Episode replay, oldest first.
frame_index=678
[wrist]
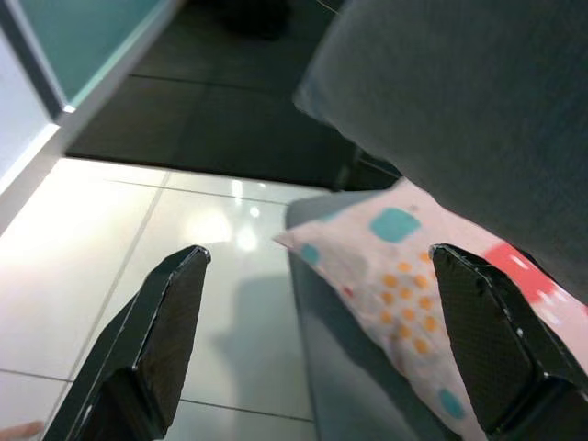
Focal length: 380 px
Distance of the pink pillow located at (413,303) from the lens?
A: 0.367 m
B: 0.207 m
A

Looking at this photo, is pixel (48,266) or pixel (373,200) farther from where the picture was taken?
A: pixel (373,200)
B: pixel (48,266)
B

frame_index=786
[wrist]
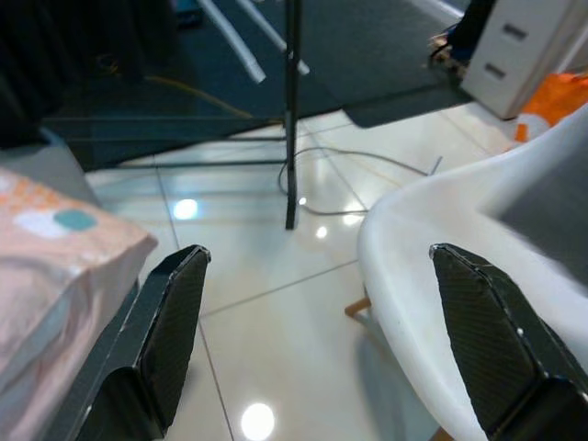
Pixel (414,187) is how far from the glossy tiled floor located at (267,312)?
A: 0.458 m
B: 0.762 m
A

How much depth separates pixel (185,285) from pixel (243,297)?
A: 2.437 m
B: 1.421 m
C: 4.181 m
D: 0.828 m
D

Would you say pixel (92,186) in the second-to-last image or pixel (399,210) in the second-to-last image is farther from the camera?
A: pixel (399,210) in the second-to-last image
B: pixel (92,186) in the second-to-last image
B

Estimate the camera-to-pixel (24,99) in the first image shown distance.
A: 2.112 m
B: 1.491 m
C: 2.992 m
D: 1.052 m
D

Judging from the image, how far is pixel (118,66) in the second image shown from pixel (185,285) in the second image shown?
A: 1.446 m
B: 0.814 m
B

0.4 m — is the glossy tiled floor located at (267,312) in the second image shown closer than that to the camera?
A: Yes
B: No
B

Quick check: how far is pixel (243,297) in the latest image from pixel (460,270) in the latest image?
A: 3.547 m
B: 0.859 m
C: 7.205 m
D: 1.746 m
B

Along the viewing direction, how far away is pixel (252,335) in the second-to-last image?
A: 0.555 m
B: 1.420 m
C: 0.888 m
C

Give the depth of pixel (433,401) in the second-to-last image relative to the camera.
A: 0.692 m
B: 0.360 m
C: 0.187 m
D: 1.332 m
B

